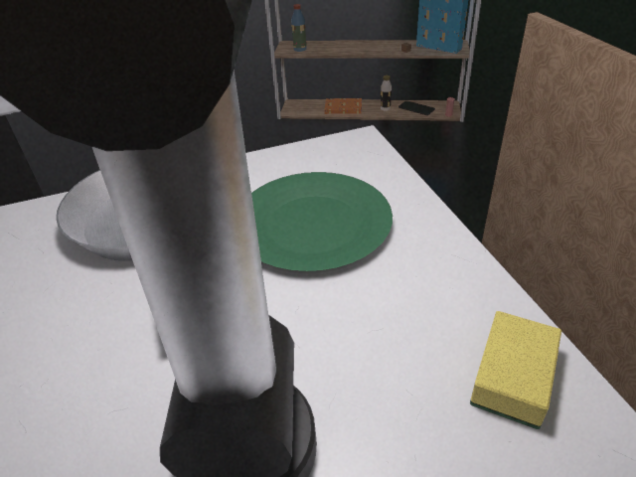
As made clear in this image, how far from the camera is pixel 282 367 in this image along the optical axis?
1.497ft

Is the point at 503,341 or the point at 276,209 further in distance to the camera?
the point at 276,209

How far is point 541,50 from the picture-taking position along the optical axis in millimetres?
992

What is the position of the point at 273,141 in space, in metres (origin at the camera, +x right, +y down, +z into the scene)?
(-0.193, -0.423, 2.270)

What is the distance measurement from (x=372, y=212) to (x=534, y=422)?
0.378 metres

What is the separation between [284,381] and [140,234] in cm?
21.1

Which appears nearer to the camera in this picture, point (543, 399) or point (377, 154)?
point (543, 399)

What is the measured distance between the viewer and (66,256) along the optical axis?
0.767m

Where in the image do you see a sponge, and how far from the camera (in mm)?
(517, 370), 533 mm

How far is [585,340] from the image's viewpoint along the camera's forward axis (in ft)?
3.536

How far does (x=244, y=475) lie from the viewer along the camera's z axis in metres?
0.440

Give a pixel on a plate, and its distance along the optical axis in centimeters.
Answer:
[319,221], 79.4 centimeters

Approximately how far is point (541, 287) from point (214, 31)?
113.6cm

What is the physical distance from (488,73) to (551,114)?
185.1cm

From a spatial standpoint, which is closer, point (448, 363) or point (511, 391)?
point (511, 391)

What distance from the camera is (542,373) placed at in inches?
20.83

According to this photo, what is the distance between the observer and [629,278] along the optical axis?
0.924 metres

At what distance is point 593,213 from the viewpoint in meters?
0.967

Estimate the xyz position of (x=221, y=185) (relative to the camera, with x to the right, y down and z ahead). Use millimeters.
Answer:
(-53, -29, 285)
